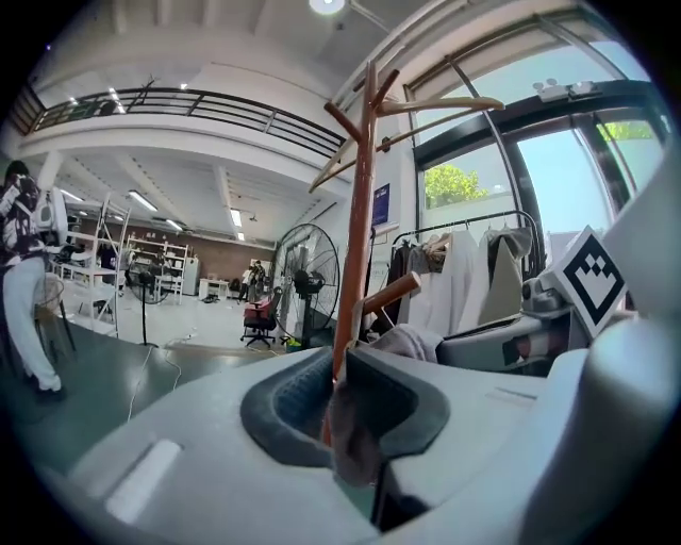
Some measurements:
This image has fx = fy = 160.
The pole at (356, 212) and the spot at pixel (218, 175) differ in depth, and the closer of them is the pole at (356, 212).
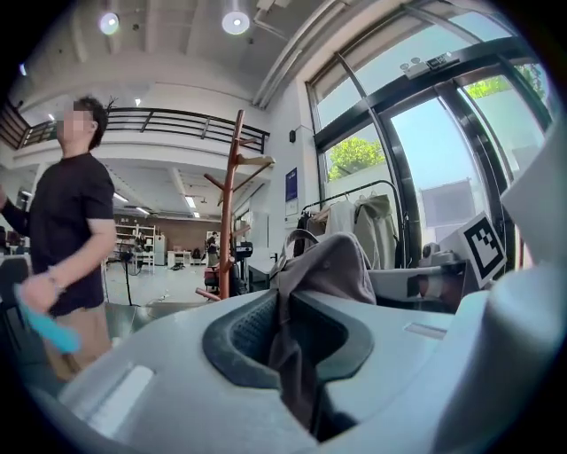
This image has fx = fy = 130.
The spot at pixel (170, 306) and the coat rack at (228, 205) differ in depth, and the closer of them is the coat rack at (228, 205).
